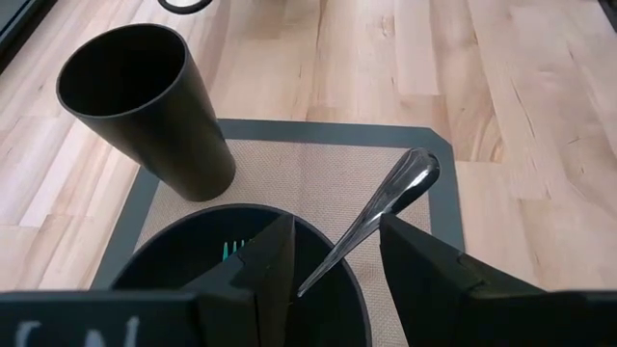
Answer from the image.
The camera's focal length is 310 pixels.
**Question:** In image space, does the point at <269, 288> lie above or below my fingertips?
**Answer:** Below

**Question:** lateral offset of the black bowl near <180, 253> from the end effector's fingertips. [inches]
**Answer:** Left by 3.6 in

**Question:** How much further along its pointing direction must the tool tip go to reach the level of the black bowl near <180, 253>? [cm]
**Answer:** Around 6.7 cm

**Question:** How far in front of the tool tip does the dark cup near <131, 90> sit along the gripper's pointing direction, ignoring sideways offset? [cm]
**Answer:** Around 12.7 cm

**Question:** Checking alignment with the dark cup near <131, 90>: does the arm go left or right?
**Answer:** Left

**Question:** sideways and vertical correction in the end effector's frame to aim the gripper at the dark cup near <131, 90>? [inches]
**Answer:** Left by 5.4 in / up by 1.5 in

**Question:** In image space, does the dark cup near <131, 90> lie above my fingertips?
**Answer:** Yes

